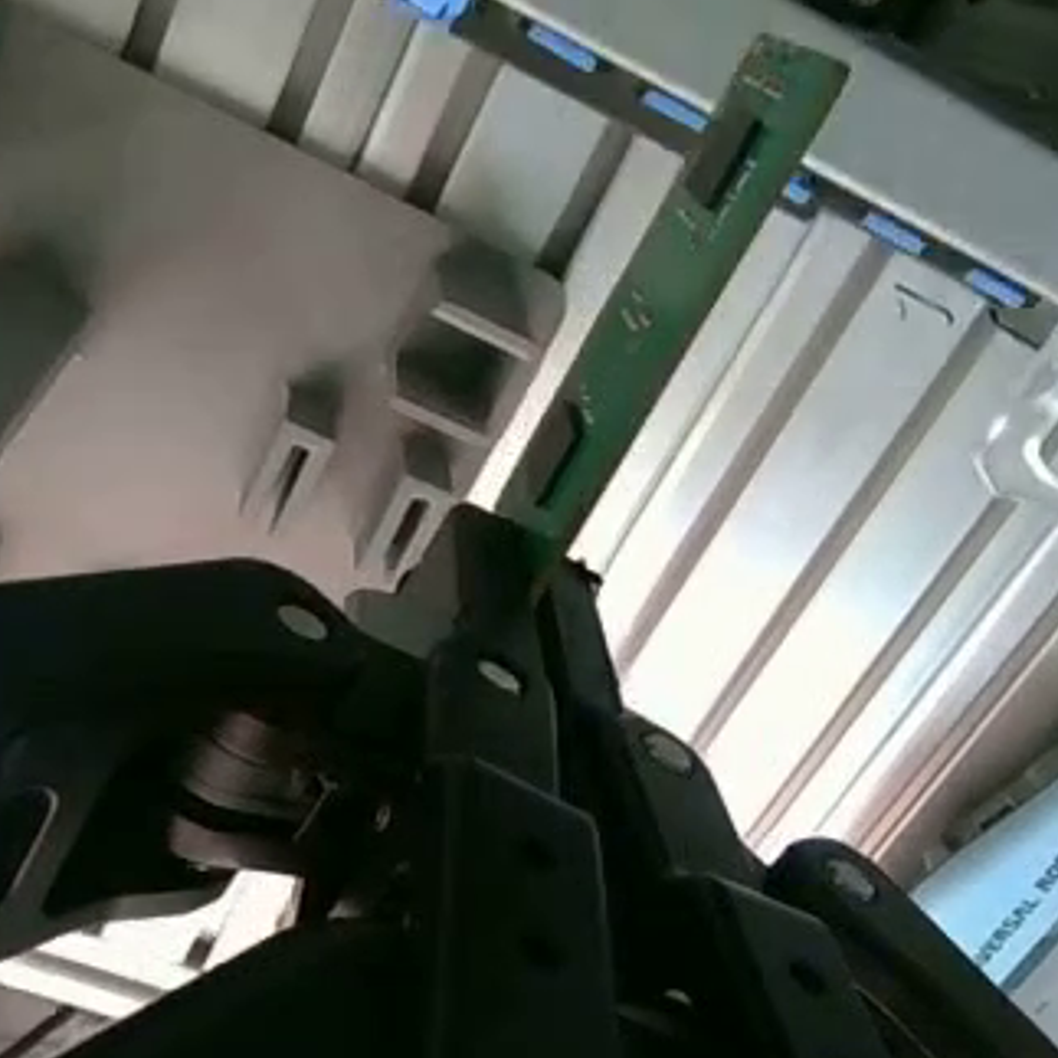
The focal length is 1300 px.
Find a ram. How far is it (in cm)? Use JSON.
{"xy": [673, 253], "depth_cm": 15.3}
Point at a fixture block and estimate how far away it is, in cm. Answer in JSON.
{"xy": [158, 280], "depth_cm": 34.7}
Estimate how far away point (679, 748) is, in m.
0.134
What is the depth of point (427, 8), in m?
0.202
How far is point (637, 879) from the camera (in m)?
0.114
